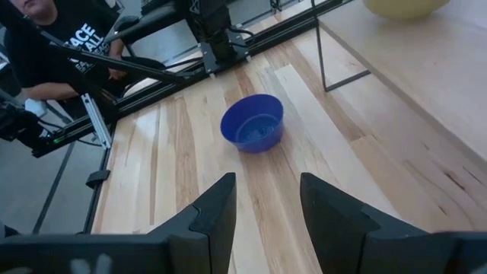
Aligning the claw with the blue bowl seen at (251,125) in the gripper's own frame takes 0.002 meters right and 0.094 meters down.
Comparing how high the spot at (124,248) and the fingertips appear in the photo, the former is lower.
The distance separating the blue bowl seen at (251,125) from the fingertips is 0.384 meters.
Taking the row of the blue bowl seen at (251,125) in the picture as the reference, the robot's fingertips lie below it.
